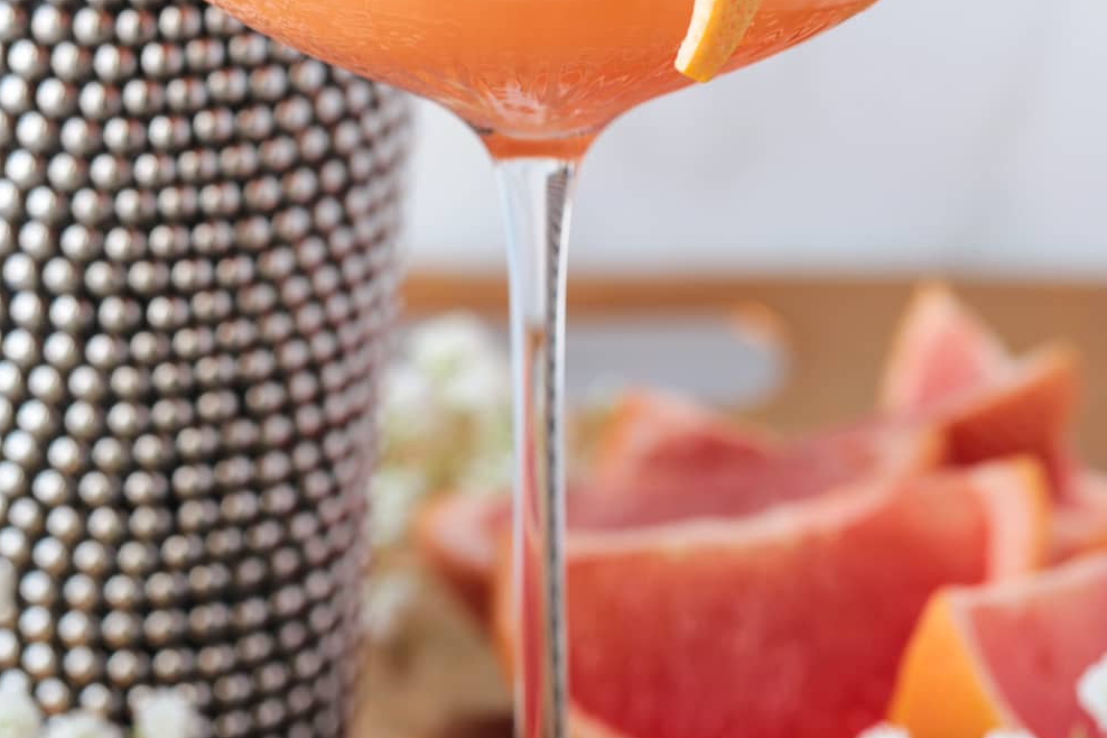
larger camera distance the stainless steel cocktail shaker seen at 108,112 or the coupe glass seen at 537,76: the stainless steel cocktail shaker
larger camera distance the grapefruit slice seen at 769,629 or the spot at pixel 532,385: the grapefruit slice seen at 769,629
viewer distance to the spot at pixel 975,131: 79.8 cm
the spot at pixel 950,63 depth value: 79.1 cm
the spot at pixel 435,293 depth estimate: 77.4 cm
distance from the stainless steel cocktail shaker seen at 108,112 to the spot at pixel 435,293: 22.8 cm
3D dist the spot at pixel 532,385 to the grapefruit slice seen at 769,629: 10.4 cm
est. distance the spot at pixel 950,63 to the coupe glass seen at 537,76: 32.8 cm
